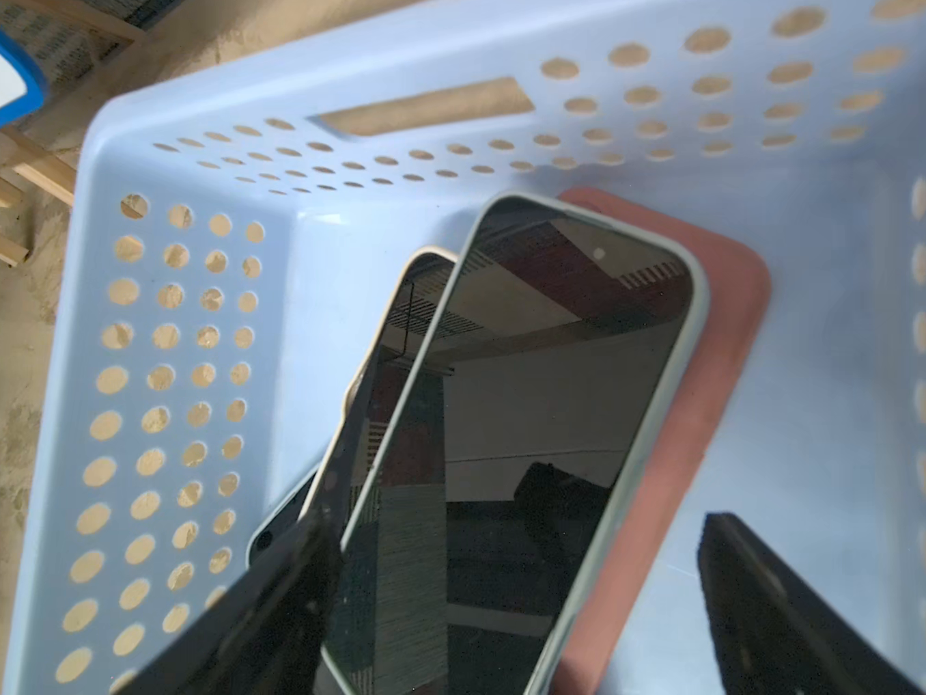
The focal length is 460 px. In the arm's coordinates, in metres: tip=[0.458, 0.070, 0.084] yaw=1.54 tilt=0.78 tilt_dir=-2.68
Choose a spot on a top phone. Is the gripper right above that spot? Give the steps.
Top phone: pixel (550, 406)
Where the gripper would land: (571, 507)
Gap right in the picture ≈ -0.007 m
Gap up in the picture ≈ 0.025 m
Picture right, in the arm's axes = (cos(yaw), sin(yaw)) = (cos(1.54), sin(1.54)) = (0.031, 1.000)
Picture up, in the arm's axes = (-sin(yaw), cos(yaw)) = (-1.000, 0.031)
Move = gap right × picture right + gap up × picture up = -0.007 × (0.031, 1.000) + 0.025 × (-1.000, 0.031) = (-0.025, -0.006) m
New position = tip + move = (0.458, 0.070) + (-0.025, -0.006) = (0.433, 0.064) m
Length of the move = √((-0.025)² + (-0.006)²) = 0.026 m
Lined up (within 0.02 m)? 0.026 ≥ 0.02, so no
